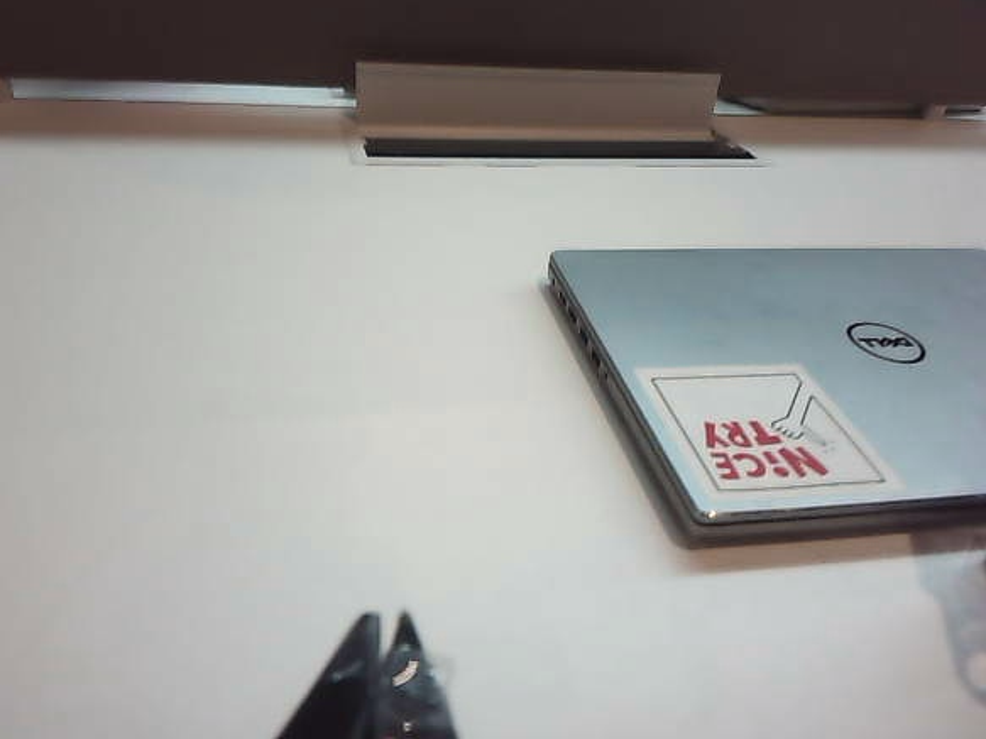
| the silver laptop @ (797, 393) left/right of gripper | right |
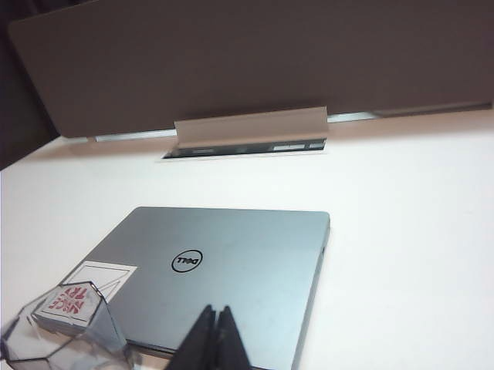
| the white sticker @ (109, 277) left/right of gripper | left |
